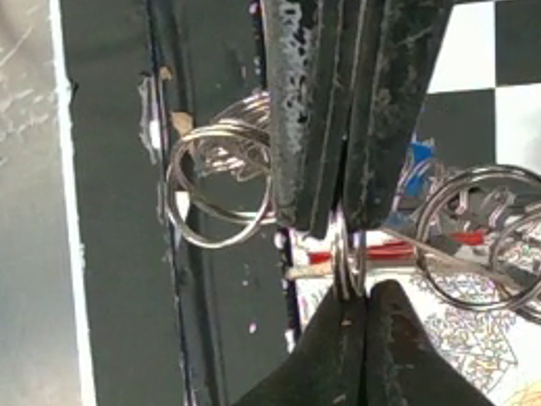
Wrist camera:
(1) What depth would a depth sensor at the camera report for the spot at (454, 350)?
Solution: 37.7 cm
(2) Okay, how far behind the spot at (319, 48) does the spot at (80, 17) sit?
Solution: 39.4 cm
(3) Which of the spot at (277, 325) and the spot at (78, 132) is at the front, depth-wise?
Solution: The spot at (277, 325)
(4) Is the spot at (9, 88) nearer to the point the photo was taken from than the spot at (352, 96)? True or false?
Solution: False
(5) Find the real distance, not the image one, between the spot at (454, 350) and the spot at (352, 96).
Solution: 28.9 cm
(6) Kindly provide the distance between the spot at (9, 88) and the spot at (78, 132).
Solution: 5.9 cm
